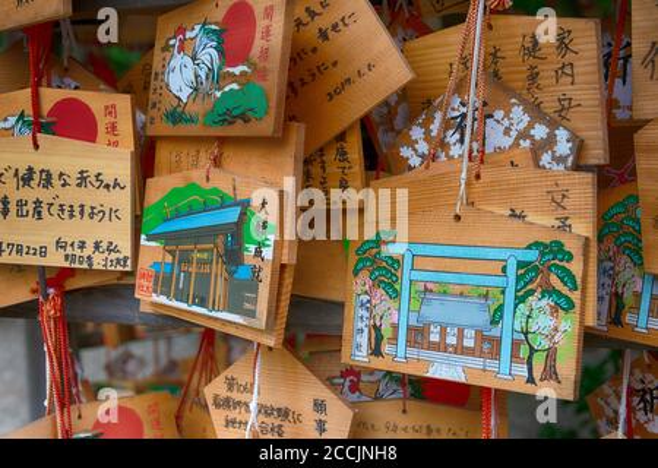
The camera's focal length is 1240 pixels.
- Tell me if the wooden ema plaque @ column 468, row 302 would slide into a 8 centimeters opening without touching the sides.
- No
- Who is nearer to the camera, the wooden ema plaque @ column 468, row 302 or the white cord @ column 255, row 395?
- The wooden ema plaque
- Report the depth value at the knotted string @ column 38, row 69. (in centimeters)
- 82.2 centimeters
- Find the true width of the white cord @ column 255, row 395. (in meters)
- 0.004 meters
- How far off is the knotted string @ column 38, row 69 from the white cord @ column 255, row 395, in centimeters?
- 25.8 centimeters
